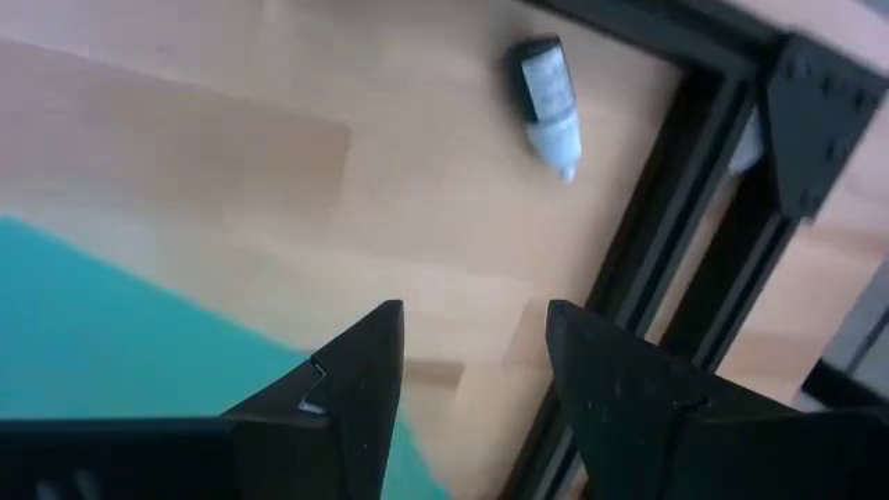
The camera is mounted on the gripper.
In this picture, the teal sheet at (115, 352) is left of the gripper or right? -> Left.
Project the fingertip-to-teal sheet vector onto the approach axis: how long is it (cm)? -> 3.6 cm.
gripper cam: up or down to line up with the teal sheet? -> Down.
